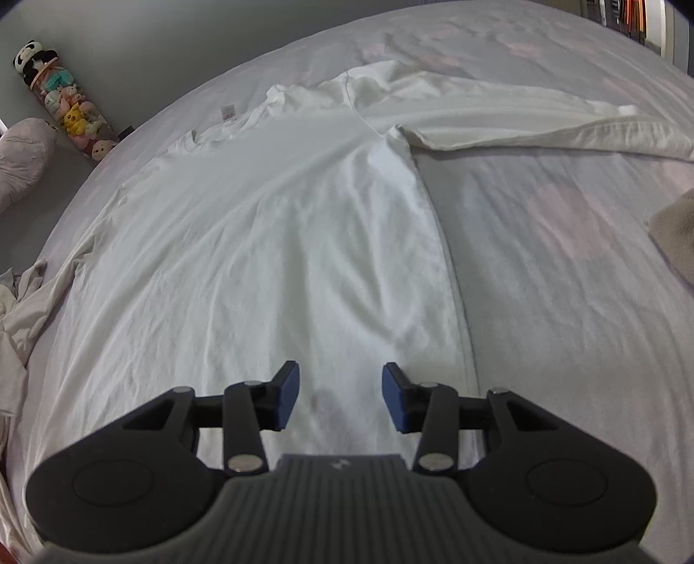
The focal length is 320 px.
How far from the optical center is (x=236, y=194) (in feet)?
0.973

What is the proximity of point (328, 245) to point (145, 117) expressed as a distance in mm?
2082

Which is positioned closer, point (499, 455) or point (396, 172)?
point (499, 455)

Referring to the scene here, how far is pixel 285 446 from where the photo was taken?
0.557ft

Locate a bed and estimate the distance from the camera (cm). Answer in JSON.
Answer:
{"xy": [563, 260], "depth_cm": 17.2}

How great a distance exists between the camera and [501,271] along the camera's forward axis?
0.602ft

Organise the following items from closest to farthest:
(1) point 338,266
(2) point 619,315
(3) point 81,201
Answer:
(2) point 619,315 < (1) point 338,266 < (3) point 81,201

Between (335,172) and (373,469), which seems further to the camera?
(335,172)

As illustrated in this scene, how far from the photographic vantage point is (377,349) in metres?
0.184

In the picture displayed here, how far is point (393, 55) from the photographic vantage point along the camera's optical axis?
1.310 feet

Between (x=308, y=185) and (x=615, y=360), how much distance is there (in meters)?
0.257

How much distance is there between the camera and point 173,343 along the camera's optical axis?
8.90 inches

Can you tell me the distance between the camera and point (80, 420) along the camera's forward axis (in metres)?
0.217

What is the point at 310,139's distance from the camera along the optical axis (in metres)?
0.305

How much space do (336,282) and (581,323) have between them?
6.25 inches

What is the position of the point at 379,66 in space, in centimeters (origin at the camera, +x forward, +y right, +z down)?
(34.2, 4.7, -28.8)

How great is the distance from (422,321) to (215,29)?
6.037 ft

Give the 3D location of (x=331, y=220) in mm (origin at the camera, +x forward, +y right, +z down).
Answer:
(241, -8, -53)
